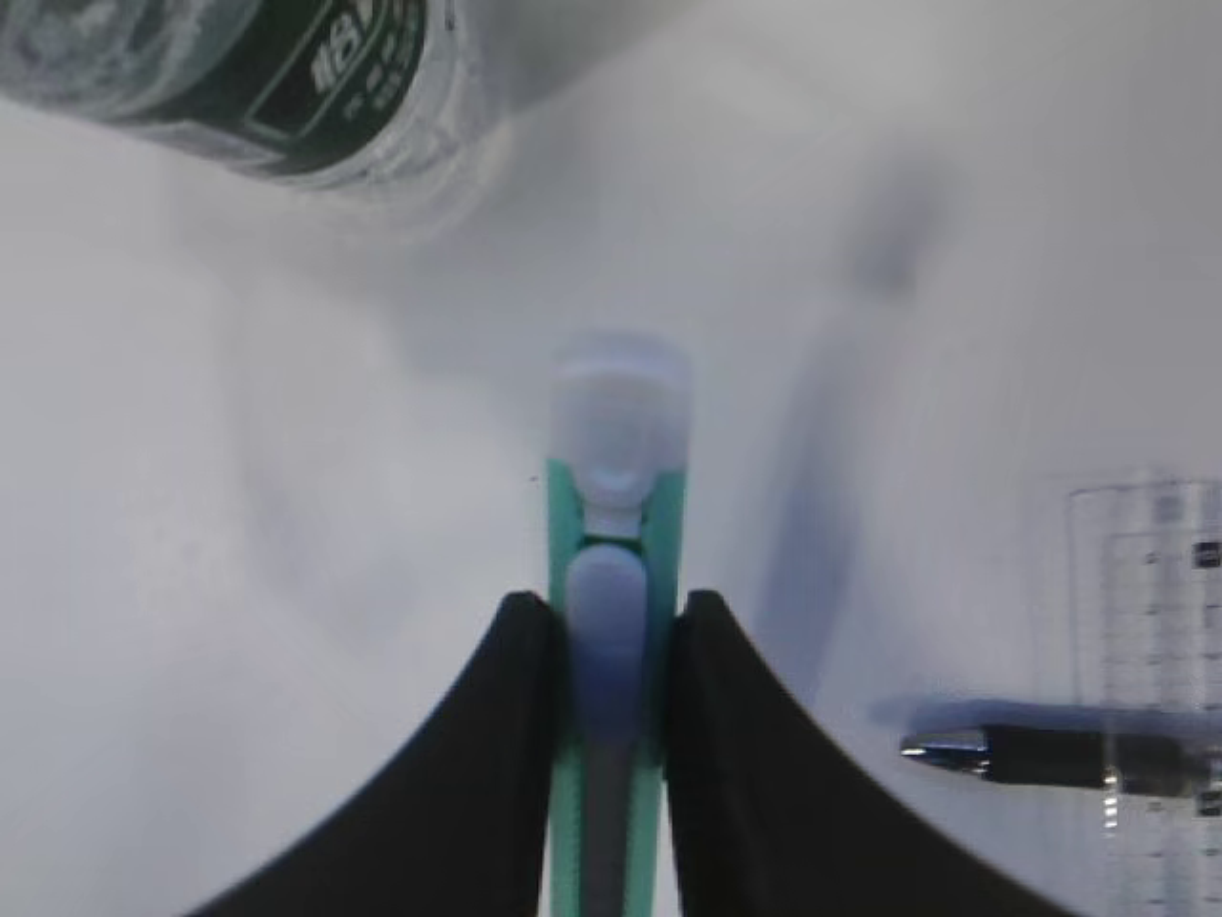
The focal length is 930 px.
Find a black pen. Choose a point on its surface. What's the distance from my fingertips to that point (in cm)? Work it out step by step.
Where the fingertips would meet: at (605, 618), depth: about 12.1 cm
Black pen: at (1142, 765), depth: about 19.6 cm
Ahead = object depth - fingertip depth = 19.6 - 12.1 = 7.5 cm
Right of the fingertips: about 11.1 cm
Down from the fingertips: about 4.6 cm
Straight-line distance = sqrt(ahead^2 + right^2 + down^2) = sqrt(7.5^2 + 11.1^2 + 4.6^2) = 14.2 cm
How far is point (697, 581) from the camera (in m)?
0.209
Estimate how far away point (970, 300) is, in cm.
19.5
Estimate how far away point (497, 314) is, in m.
0.209
